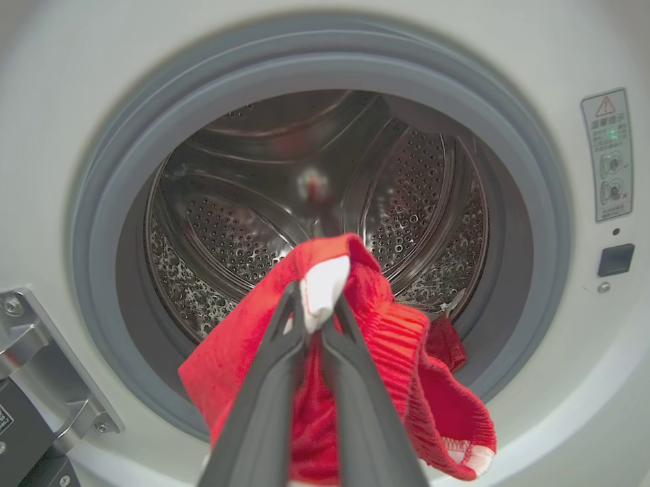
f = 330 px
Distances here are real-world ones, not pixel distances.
How far does the point at x=142, y=316 sit from the point at x=61, y=33?
=> 7.4 inches
Give the 3D distance separating the point at x=344, y=224 and the point at x=544, y=238.
=> 13.7 inches
Checking: how far is the point at x=61, y=33 from my camera right now?
=> 4.6 inches
